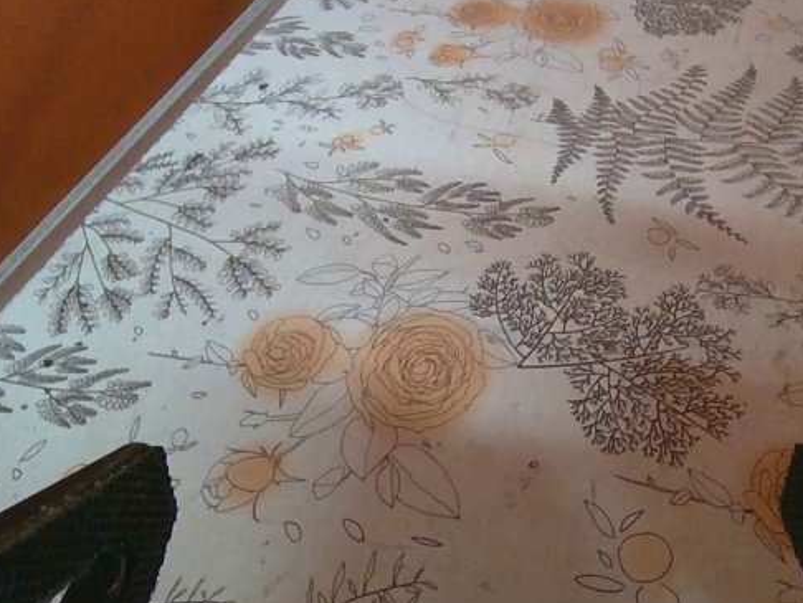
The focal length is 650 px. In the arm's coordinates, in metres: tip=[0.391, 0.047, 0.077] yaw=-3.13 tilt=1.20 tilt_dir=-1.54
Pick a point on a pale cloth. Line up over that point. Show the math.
Pale cloth: at (597, 189)
Where the gripper would land: (495, 600)
Error right in the picture ≈ 0.041 m
Error up in the picture ≈ 0.132 m
Picture right, in the arm's axes = (cos(yaw), sin(yaw)) = (cos(-3.13), sin(-3.13)) = (-1.000, -0.012)
Picture up, in the arm's axes = (-sin(yaw), cos(yaw)) = (0.012, -1.000)
Move = error right × picture right + error up × picture up = 0.041 × (-1.000, -0.012) + 0.132 × (0.012, -1.000) = (-0.039, -0.132) m
Target = tip + move = (0.391, 0.047) + (-0.039, -0.132) = (0.352, -0.085) m
Length of the move = √((-0.039)² + (-0.132)²) = 0.138 m
Lined up before moving (within 0.02 m)? 0.138 ≥ 0.02, so no
